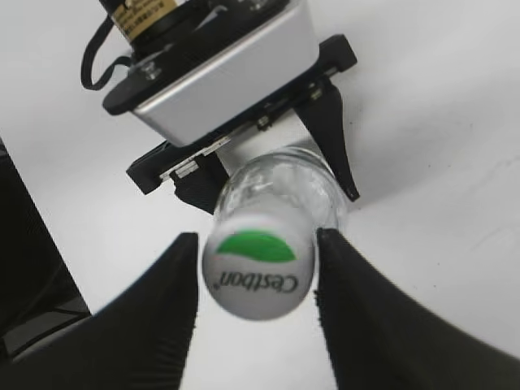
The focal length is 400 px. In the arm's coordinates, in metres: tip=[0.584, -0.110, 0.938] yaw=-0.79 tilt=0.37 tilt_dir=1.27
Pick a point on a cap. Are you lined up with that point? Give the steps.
Cap: pixel (258, 272)
Going straight down, the gripper lands at: (257, 263)
Offset right in the image ≈ 0.002 m
Offset up in the image ≈ 0.002 m
Image right, in the arm's axes = (cos(yaw), sin(yaw)) = (cos(-0.79), sin(-0.79)) = (0.704, -0.710)
Image up, in the arm's axes = (-sin(yaw), cos(yaw)) = (0.710, 0.704)
Move = offset right × image right + offset up × image up = 0.002 × (0.704, -0.710) + 0.002 × (0.710, 0.704) = (0.003, 0.000) m
New position = tip + move = (0.584, -0.110) + (0.003, 0.000) = (0.587, -0.110) m
Distance to move = √(0.003² + 0.000²) = 0.003 m
Lined up (within 0.02 m)? 0.003 < 0.02, so yes
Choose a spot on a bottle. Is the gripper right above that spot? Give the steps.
Bottle: pixel (280, 187)
Going straight down, the gripper lands at: (257, 263)
Offset right in the image ≈ 0.003 m
Offset up in the image ≈ 0.020 m
Image right, in the arm's axes = (cos(yaw), sin(yaw)) = (cos(-0.79), sin(-0.79)) = (0.704, -0.710)
Image up, in the arm's axes = (-sin(yaw), cos(yaw)) = (0.710, 0.704)
Move = offset right × image right + offset up × image up = 0.003 × (0.704, -0.710) + 0.020 × (0.710, 0.704) = (0.016, 0.012) m
New position = tip + move = (0.584, -0.110) + (0.016, 0.012) = (0.600, -0.098) m
Distance to move = √(0.016² + 0.012²) = 0.02000 m
Lined up (within 0.02 m)? 0.02000 ≥ 0.02, so no
